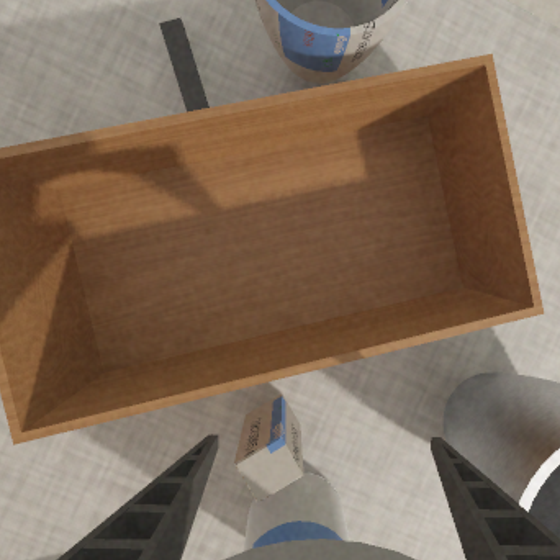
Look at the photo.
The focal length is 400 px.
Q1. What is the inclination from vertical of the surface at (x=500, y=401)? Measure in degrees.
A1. 9 degrees

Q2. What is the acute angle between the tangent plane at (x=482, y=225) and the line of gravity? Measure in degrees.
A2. 0 degrees

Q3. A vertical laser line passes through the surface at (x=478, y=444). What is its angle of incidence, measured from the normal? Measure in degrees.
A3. 83 degrees

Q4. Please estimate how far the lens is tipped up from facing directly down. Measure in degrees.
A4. 6 degrees

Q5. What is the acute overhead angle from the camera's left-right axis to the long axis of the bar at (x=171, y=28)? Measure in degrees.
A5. 73 degrees

